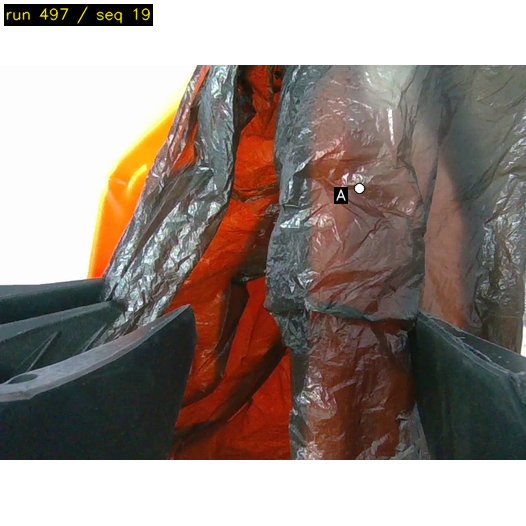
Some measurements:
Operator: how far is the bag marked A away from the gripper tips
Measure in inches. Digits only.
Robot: 2.3
